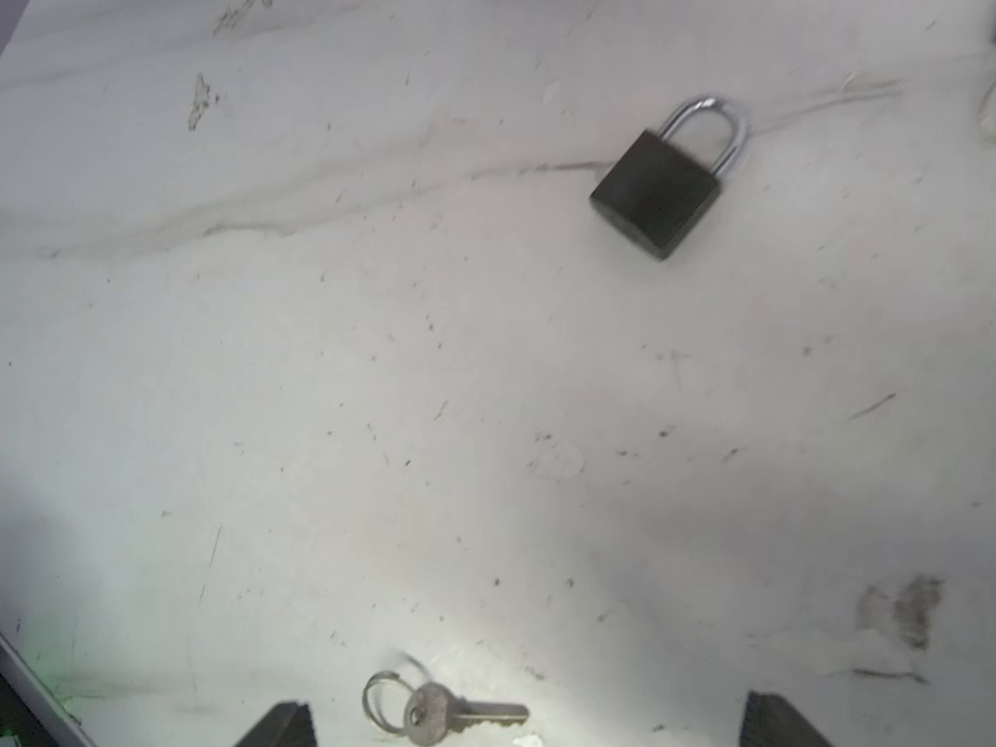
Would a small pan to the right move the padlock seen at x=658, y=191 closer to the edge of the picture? No
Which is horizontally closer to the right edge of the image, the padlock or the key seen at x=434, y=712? The padlock
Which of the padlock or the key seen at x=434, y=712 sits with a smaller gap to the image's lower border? The key
